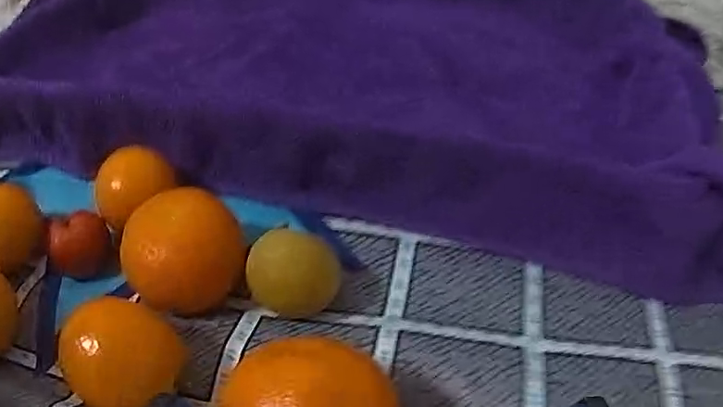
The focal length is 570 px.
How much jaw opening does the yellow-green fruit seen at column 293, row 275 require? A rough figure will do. About 27 millimetres across.
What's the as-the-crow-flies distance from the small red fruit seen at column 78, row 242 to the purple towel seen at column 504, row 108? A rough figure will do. It comes to 184 millimetres.
